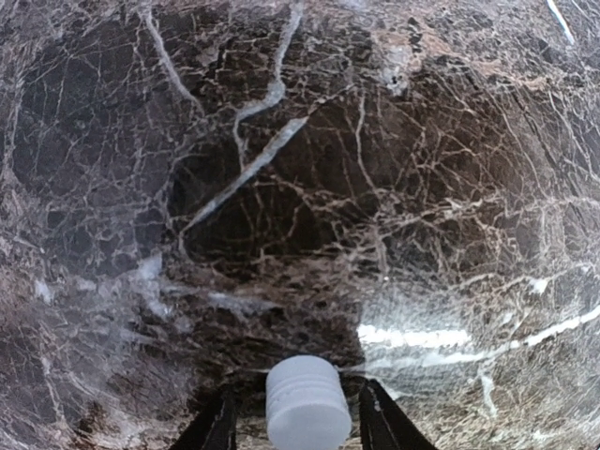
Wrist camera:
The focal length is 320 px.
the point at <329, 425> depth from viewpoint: 0.073 m
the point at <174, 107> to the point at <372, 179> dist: 0.057 m
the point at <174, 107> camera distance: 0.079 m
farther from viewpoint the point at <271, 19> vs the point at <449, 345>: The point at <449, 345>
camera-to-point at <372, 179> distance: 0.086 m
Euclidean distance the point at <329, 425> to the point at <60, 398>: 0.105 m
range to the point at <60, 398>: 0.092 m
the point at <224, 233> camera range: 0.086 m
